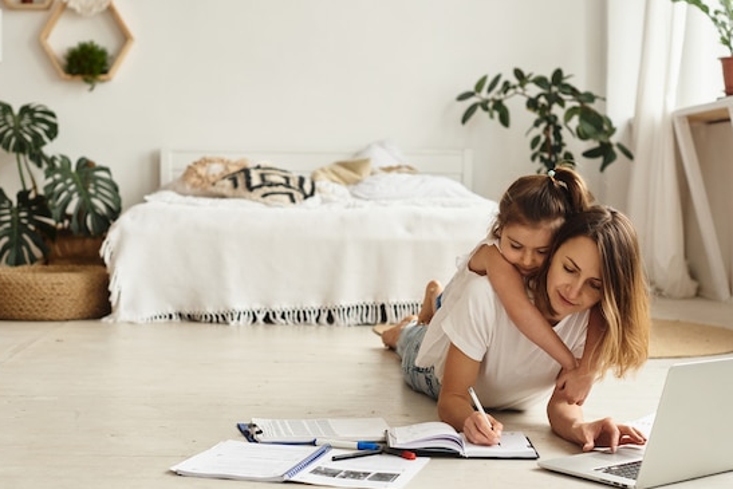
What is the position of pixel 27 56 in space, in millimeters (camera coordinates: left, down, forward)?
(1768, -978, 5761)

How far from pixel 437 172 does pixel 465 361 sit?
3469 millimetres

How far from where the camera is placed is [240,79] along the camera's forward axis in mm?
5809

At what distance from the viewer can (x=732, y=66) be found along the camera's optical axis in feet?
15.4

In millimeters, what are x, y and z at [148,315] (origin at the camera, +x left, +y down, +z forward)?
(850, 276, 4282)

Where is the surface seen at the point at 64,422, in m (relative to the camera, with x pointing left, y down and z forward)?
(0.69, 0.41, 2.53)

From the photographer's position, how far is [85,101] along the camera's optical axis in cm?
578

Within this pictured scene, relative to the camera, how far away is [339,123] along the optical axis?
5.84 metres

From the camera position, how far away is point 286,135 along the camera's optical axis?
5841 millimetres

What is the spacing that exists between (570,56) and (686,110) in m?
1.02

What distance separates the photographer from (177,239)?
14.3ft

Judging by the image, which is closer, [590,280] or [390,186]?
[590,280]

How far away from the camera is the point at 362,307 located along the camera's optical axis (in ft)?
14.3

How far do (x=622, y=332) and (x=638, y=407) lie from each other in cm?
55

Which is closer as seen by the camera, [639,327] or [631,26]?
[639,327]

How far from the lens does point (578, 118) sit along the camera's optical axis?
5576 mm

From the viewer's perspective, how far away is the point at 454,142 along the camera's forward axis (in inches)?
232

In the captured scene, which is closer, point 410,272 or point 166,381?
point 166,381

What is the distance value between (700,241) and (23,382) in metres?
3.57

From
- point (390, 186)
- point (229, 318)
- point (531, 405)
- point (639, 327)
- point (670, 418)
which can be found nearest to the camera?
point (670, 418)

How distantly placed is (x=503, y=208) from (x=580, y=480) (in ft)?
2.09

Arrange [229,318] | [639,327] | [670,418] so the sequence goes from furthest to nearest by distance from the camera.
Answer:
[229,318] > [639,327] > [670,418]

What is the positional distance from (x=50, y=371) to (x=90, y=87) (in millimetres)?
2892
